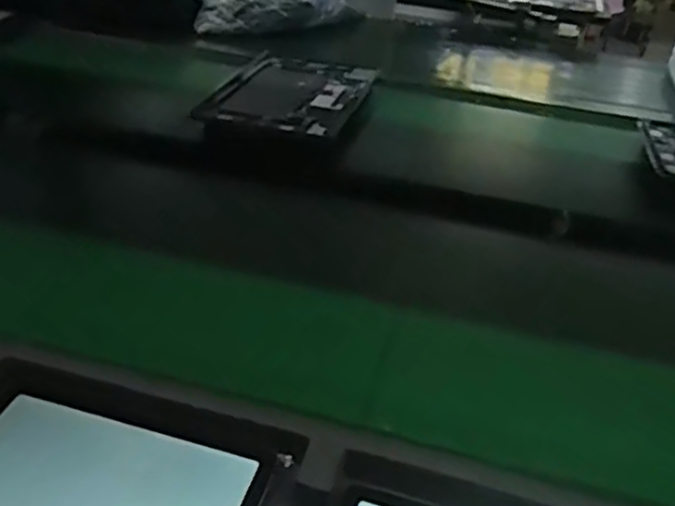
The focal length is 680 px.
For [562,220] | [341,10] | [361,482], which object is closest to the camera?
[361,482]

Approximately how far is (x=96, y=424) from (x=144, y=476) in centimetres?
10.2

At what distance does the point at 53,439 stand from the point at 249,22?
0.682 m

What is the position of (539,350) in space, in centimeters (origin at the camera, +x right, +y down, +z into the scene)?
(16.7, 8.0, 56.2)

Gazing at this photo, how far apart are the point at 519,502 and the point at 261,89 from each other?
63.6cm

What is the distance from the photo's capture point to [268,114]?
789 mm

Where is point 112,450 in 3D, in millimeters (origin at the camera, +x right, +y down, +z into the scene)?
(-285, 248, 858)

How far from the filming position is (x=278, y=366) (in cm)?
65.2

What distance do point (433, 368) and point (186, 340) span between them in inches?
9.72

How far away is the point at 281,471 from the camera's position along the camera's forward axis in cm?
36.2

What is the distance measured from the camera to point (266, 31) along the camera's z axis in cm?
108.6

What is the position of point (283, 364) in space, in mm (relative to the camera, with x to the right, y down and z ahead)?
(-52, 107, 652)

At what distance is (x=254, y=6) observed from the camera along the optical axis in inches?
43.41

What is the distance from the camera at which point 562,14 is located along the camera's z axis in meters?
1.271

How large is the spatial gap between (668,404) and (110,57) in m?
0.933

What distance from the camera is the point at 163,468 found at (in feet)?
2.939

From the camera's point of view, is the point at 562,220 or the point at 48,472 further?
the point at 48,472

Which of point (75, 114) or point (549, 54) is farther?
point (549, 54)

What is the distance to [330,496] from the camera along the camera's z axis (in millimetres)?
349

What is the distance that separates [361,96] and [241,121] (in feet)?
0.497

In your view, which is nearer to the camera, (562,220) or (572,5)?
(562,220)

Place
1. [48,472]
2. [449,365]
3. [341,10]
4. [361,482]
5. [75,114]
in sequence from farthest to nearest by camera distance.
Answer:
[341,10], [75,114], [48,472], [449,365], [361,482]

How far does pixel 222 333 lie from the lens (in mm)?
658
